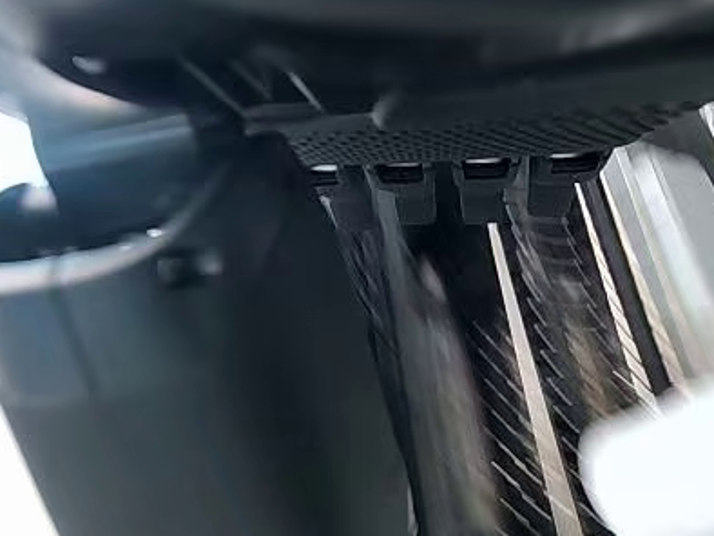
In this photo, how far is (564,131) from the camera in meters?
0.079

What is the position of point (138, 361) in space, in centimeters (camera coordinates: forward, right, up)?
(5.4, -2.0, -0.9)

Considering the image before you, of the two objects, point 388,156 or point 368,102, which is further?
point 388,156

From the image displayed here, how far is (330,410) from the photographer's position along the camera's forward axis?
0.213 feet

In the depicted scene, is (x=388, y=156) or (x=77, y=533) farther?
(x=388, y=156)

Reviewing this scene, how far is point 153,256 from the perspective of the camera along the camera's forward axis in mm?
51

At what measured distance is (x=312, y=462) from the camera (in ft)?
0.205

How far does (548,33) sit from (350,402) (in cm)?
4.8

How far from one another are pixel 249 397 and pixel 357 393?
17 millimetres

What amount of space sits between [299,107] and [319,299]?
0.022 metres

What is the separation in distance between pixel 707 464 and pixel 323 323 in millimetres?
284

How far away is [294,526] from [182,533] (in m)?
0.011

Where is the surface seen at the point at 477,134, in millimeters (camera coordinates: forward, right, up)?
(84, 19, 21)

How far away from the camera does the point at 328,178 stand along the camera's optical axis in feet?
0.385

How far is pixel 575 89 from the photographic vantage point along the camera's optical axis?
59 millimetres

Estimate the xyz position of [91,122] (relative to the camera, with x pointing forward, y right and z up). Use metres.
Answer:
(0.056, -0.024, 0.013)

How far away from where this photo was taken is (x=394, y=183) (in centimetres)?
12.4

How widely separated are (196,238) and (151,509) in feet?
0.095

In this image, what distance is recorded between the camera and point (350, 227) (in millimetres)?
136

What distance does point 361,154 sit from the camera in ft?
0.286

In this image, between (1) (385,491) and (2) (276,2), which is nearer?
(2) (276,2)
